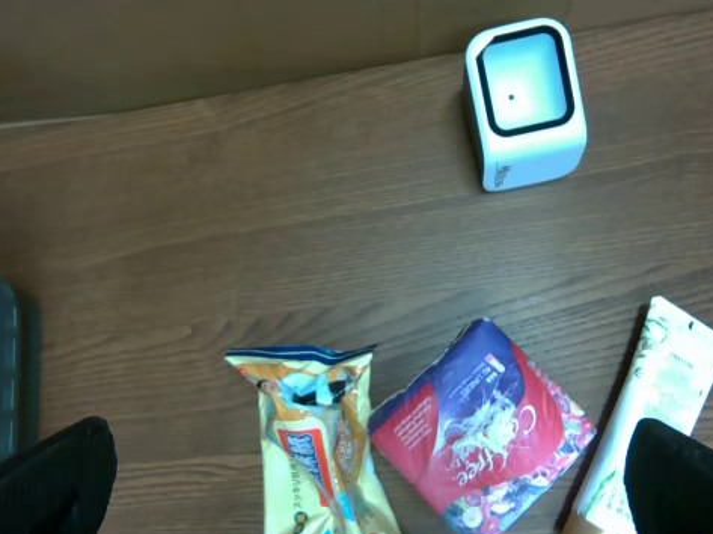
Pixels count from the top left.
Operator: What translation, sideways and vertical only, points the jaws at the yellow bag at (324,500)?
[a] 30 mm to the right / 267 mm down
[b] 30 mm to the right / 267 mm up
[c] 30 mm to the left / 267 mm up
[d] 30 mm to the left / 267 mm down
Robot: [d] 30 mm to the left / 267 mm down
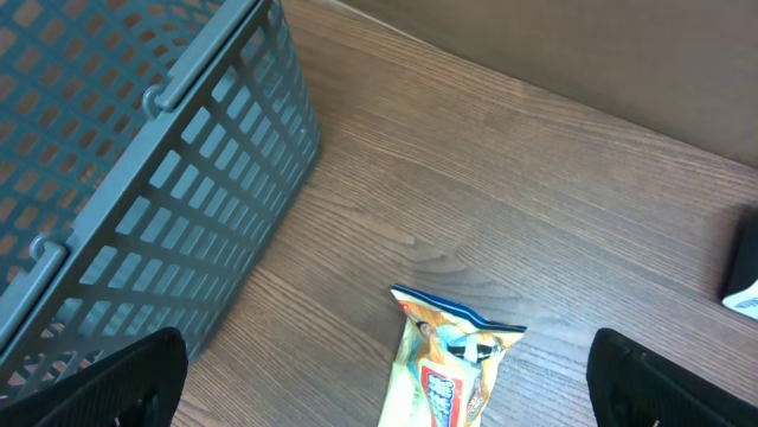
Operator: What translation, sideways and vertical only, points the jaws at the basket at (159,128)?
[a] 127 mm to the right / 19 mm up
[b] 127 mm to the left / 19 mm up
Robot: [b] 127 mm to the left / 19 mm up
